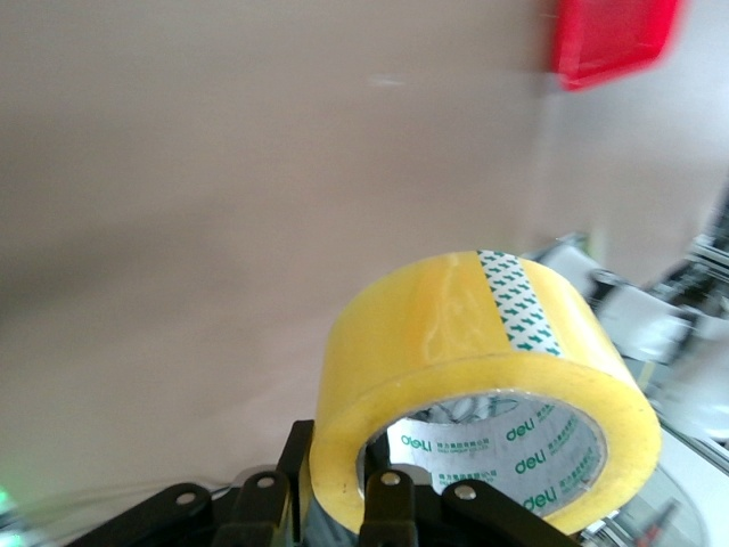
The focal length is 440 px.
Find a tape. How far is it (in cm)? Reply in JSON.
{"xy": [472, 358], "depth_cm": 11.2}
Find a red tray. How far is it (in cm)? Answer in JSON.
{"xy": [608, 39], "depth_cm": 69.0}
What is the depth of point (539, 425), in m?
0.177
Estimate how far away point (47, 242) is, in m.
0.429
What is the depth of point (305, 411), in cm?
74.2
